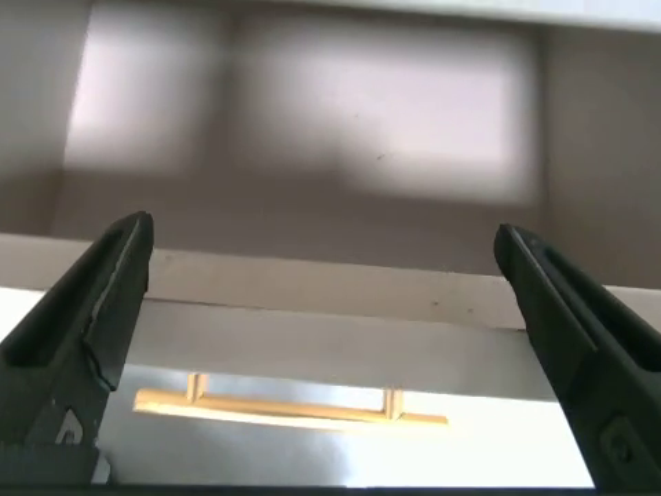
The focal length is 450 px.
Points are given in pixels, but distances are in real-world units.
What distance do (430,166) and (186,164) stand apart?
0.564 feet

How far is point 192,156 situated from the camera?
0.31m

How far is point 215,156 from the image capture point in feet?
1.01

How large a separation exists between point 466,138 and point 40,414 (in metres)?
0.32

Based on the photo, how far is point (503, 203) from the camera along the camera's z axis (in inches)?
12.97

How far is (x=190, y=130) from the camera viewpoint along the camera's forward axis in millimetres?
308

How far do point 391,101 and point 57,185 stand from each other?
0.774 ft

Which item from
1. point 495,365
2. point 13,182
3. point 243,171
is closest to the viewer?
point 495,365

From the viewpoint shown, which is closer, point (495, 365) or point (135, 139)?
point (495, 365)

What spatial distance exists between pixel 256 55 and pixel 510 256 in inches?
10.33

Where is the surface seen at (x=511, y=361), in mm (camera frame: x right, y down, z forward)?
(48, 30, 123)

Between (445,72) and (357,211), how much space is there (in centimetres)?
12.3

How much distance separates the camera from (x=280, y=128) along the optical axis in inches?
12.43

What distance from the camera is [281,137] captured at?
12.41 inches

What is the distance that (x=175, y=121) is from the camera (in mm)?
307

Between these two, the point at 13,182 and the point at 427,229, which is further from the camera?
the point at 427,229

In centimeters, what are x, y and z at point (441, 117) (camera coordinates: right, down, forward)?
(7.9, -9.4, 33.1)

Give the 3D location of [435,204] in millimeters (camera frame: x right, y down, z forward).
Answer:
(73, -31, 324)

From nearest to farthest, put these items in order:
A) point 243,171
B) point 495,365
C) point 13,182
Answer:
point 495,365, point 13,182, point 243,171

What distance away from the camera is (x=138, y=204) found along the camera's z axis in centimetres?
29.3

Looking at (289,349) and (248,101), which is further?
(248,101)

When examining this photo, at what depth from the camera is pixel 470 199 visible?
327 millimetres
